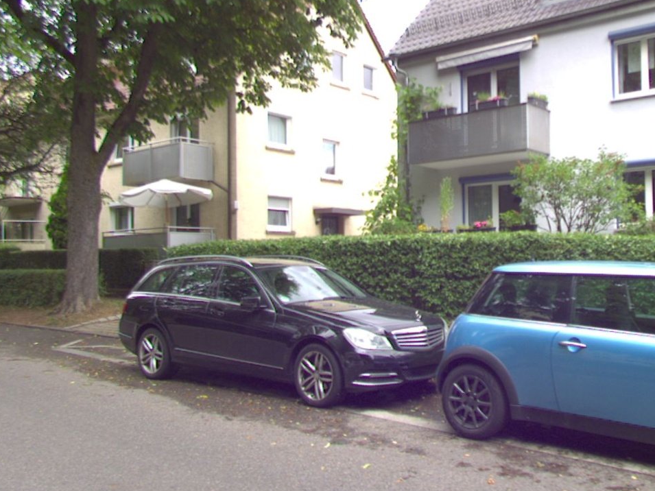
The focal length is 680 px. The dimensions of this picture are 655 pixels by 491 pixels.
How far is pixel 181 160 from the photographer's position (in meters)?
23.7

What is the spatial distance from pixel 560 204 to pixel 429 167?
16.8 feet

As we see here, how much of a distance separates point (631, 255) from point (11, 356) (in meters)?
9.16

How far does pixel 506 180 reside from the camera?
1630cm

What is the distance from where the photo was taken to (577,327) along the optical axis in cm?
479

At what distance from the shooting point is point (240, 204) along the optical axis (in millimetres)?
23807

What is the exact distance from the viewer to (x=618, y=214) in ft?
39.0

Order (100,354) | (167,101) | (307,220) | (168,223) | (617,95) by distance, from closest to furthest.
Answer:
(100,354)
(617,95)
(167,101)
(168,223)
(307,220)

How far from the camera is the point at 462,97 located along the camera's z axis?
1741 centimetres

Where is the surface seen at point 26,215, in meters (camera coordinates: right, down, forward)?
(-13.56, -1.37, 34.28)

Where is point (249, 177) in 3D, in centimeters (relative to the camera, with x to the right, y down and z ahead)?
(-255, -227, 2413)

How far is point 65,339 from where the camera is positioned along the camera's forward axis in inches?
539

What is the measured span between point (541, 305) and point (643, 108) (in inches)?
390

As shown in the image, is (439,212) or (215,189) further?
(215,189)

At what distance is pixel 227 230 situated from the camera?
2413cm

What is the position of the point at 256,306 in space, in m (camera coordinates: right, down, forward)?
(-0.70, 0.60, 7.28)

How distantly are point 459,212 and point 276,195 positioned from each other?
30.3 feet

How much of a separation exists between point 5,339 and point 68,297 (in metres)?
2.12

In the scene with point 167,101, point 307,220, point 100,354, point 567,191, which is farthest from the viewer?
point 307,220

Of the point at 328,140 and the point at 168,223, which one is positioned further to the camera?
the point at 328,140

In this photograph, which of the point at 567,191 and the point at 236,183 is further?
the point at 236,183

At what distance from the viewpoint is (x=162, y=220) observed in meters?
26.7

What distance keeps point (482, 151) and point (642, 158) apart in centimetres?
361
